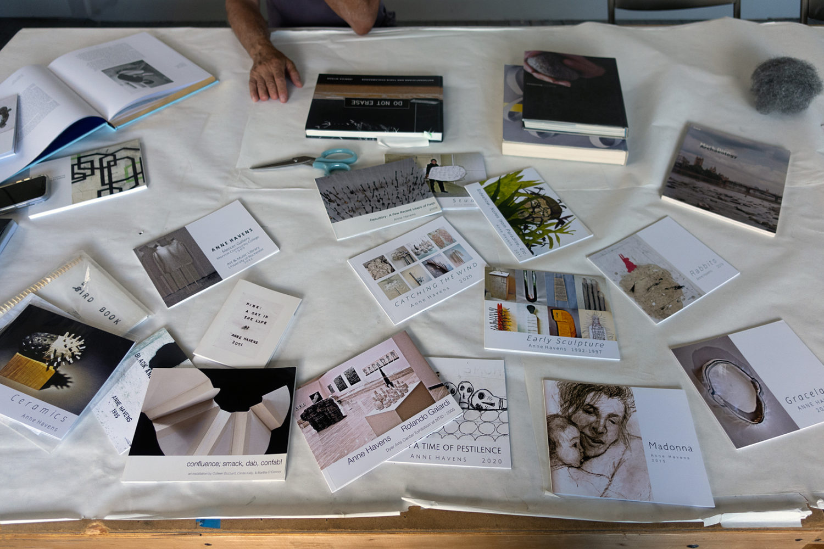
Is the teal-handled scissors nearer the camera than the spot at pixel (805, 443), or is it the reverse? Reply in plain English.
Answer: Weighing the teal-handled scissors against the spot at pixel (805, 443) for camera distance, the nearer is the spot at pixel (805, 443).
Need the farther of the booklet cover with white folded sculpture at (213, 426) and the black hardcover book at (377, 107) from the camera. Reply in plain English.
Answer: Looking at the booklet cover with white folded sculpture at (213, 426) and the black hardcover book at (377, 107), the one further back is the black hardcover book.
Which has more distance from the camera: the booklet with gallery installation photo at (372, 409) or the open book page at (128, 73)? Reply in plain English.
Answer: Of the open book page at (128, 73) and the booklet with gallery installation photo at (372, 409), the one farther from the camera is the open book page.
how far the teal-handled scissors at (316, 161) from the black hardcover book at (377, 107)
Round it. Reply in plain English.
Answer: The actual distance between the teal-handled scissors at (316, 161) and the black hardcover book at (377, 107) is close to 7 inches.
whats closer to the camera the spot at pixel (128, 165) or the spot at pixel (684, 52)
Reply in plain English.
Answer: Of the spot at pixel (128, 165) and the spot at pixel (684, 52), the one in front from the camera's view is the spot at pixel (128, 165).
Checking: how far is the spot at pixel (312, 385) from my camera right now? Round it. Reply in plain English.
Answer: From the lens, the spot at pixel (312, 385) is about 36 inches away.
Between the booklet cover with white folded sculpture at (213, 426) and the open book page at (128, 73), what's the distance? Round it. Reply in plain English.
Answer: The booklet cover with white folded sculpture at (213, 426) and the open book page at (128, 73) are 33 inches apart.
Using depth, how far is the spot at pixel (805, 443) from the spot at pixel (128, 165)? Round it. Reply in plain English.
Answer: The straight-line distance between the spot at pixel (805, 443) and the spot at pixel (128, 165) is 48 inches.
